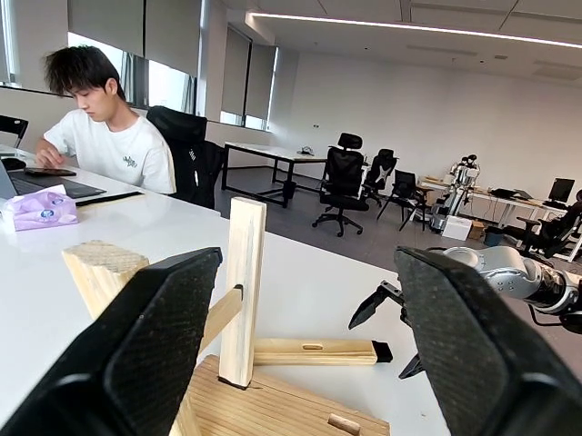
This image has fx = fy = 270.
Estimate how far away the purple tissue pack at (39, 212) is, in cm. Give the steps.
Real span ≈ 7.9 cm
Endpoints: (36, 193), (42, 228)
Span in pixels = √((42 − 36)² + (228 − 193)²) = 36 px
Distance from the camera = focal length × real span / span in pixels = 270 × 7.9 / 36 = 59.2 cm
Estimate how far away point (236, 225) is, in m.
0.293
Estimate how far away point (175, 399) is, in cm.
6.9
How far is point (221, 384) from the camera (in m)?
0.327
